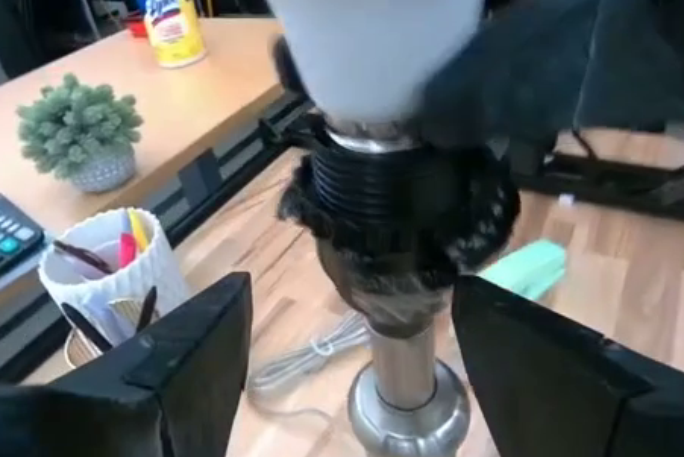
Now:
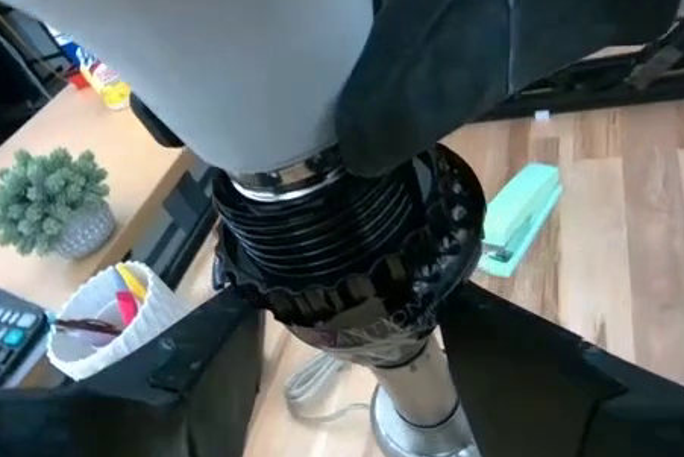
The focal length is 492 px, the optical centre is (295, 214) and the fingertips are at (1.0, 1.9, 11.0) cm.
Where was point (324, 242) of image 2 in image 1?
[385, 195]
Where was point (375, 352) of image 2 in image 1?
[393, 308]
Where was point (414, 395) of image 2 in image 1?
[400, 374]
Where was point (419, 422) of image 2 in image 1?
[395, 403]
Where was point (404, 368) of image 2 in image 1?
[403, 341]
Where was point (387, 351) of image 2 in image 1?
[404, 310]
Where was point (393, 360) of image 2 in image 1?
[404, 323]
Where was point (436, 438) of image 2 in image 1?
[404, 421]
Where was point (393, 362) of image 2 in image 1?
[402, 326]
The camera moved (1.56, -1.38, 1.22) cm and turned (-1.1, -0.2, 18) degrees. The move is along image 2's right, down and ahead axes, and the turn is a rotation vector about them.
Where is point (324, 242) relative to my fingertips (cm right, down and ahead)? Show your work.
Same point in image 1: (385, 195)
Lens distortion: small
Corrected for the turn = (385, 195) rotated by (1.1, 0.2, -18) degrees = (375, 158)
Disparity in y = 158 - 242 = -84 px
Pixels from centre = 158 - 214 = -56 px
Depth = (focal length * move down - pixels from centre * move ahead) / disparity = (492 * (-1.38) - (-56) * 1.22) / (-84) = (-678.96 - (-68.32)) / (-84) = -610.64 / (-84) = 7.3 cm
Right of the camera = (x - centre x) * depth / focal length = (324 - 295) * 7.3 / 492 = 0.4 cm
Down from the camera = (y - centre y) * depth / focal length = (242 - 214) * 7.3 / 492 = 0.4 cm
From the fingertips = (right, down, depth) - fingertips = (0.4, 0.4, 7.3) - (1.0, 1.9, 11.0) = (-0.6, -1.5, -3.7) cm
Between the fingers? no
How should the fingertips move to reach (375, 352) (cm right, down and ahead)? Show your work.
Same point in image 1: (393, 308)
Lens distortion: small
Corrected for the turn = (393, 308) rotated by (1.1, 0.2, -18) degrees = (417, 263)
Disparity in y = 263 - 352 = -89 px
Pixels from centre = 263 - 214 = 49 px
Depth = (focal length * move down - pixels from centre * move ahead) / disparity = (492 * (-1.38) - 49 * 1.22) / (-89) = (-678.96 - 59.78) / (-89) = -738.74 / (-89) = 8.3 cm
Right of the camera = (x - centre x) * depth / focal length = (375 - 295) * 8.3 / 492 = 1.3 cm
Down from the camera = (y - centre y) * depth / focal length = (352 - 214) * 8.3 / 492 = 2.3 cm
From the fingertips = (right, down, depth) - fingertips = (1.3, 2.3, 8.3) - (1.0, 1.9, 11.0) = (0.3, 0.4, -2.7) cm
Between the fingers? maybe
